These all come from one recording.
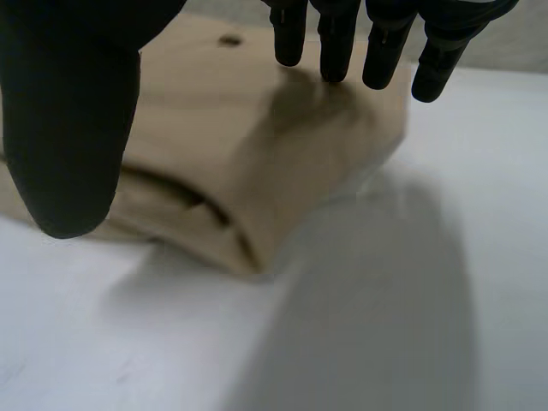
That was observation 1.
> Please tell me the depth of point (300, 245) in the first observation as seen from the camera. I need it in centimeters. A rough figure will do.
15 centimeters
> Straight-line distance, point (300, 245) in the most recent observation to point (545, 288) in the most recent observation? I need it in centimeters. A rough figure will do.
9 centimeters
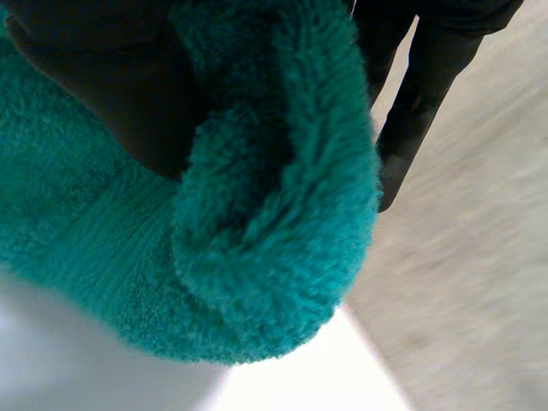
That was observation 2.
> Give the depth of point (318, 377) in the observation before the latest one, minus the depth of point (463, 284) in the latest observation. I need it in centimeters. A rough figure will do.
-42 centimeters
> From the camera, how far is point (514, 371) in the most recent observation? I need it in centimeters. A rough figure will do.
46 centimeters
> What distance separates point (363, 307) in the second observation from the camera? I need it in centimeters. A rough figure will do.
57 centimeters
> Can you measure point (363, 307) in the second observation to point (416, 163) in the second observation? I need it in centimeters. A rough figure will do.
27 centimeters
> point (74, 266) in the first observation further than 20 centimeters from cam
No
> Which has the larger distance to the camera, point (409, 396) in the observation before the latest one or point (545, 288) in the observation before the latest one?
Point (545, 288) in the observation before the latest one
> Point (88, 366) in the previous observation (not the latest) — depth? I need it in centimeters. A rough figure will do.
10 centimeters
